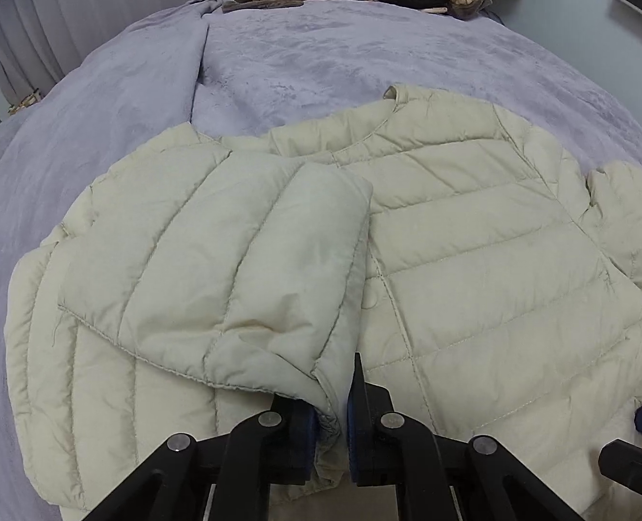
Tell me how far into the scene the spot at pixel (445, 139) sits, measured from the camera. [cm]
19.9 cm

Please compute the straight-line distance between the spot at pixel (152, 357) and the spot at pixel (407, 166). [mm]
186 mm

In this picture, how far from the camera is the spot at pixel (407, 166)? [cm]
19.1 cm

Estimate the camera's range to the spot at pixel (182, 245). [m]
0.115 m

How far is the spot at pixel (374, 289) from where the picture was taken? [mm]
145 mm

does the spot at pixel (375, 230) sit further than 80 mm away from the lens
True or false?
True

